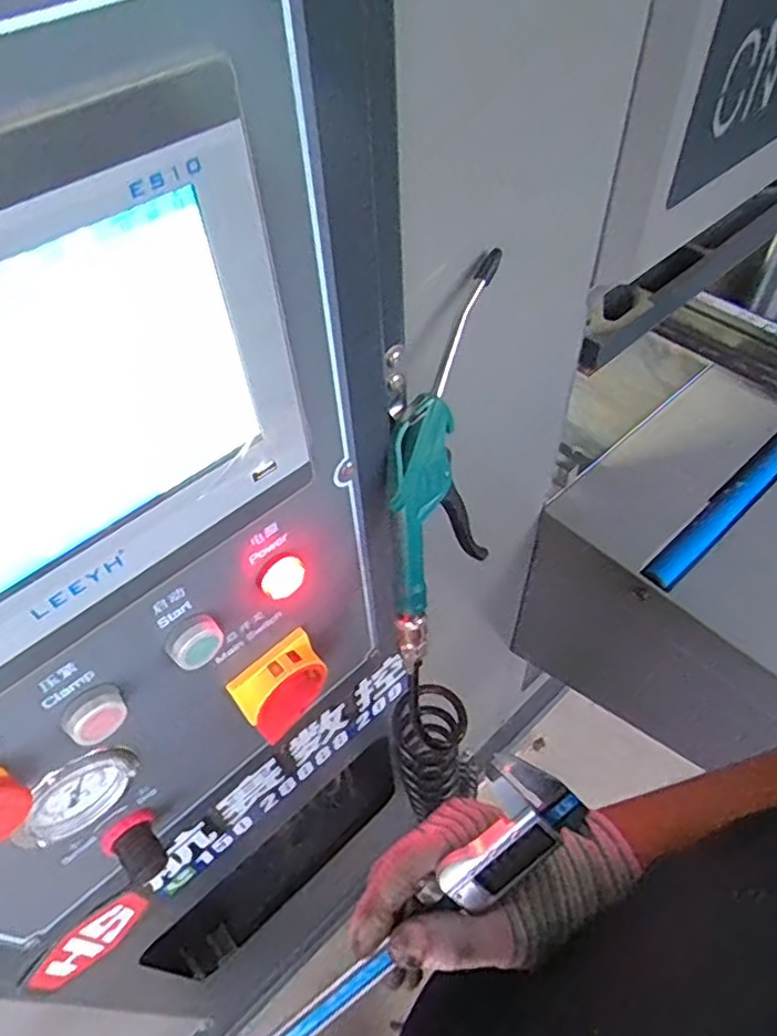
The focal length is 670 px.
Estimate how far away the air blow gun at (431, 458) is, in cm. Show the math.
Edges: (489, 251), (408, 670)
Physical span ≈ 29.5 cm
Span in pixels = √((489 - 408)² + (670 - 251)²) = 427 px
Distance = focal length × physical span / span in pixels = 670 × 29.5 / 427 = 46.3 cm
